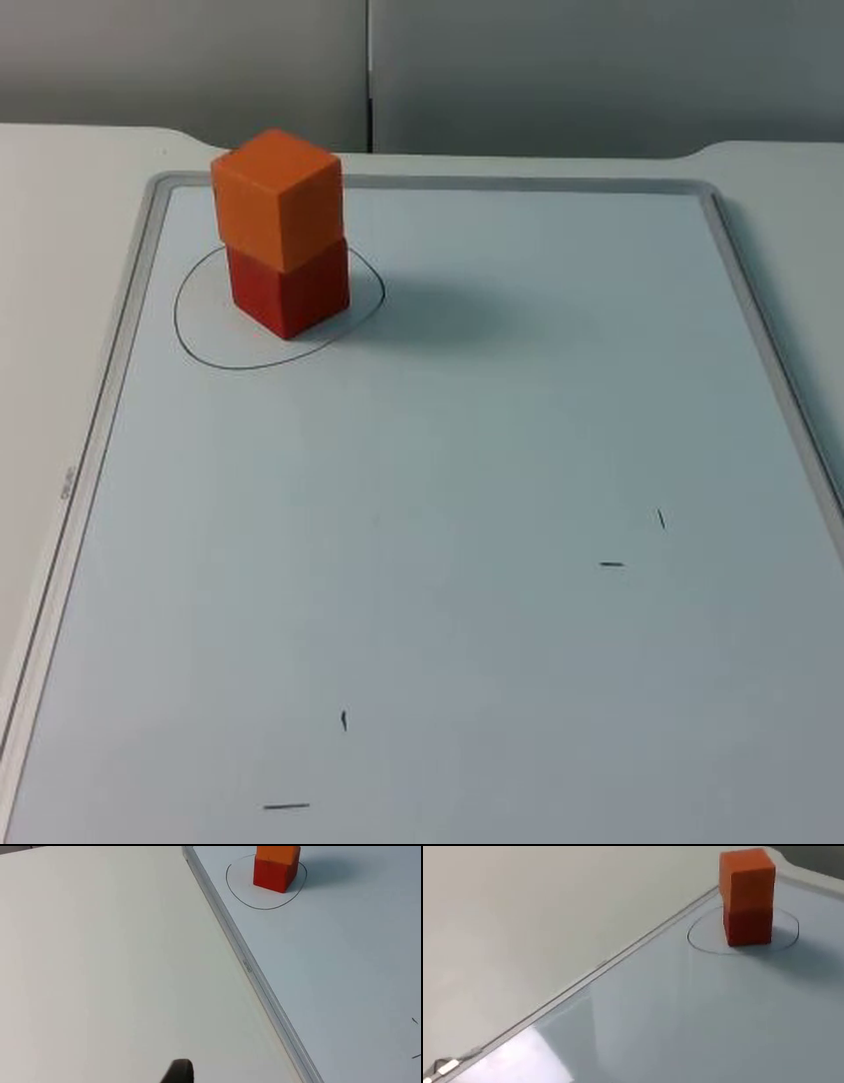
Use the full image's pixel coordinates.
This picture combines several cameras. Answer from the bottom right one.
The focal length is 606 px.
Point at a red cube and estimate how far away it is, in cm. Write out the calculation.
Location: (748, 923)
Edges: (725, 926), (771, 926)
Apparent size = 771 − 725 = 46 px
True size ≈ 5.3 cm
Depth = focal length × true size ÷ apparent size = 606 × 5.3 ÷ 46 = 69.8 cm
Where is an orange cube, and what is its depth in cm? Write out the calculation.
Location: (746, 874)
Edges: (747, 850), (747, 910)
Apparent size = 910 − 850 = 60 px
True size ≈ 6.5 cm
Depth = focal length × true size ÷ apparent size = 606 × 6.5 ÷ 60 = 65.7 cm
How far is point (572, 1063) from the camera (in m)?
0.578
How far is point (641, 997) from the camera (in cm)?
64.9
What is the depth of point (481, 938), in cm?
75.6
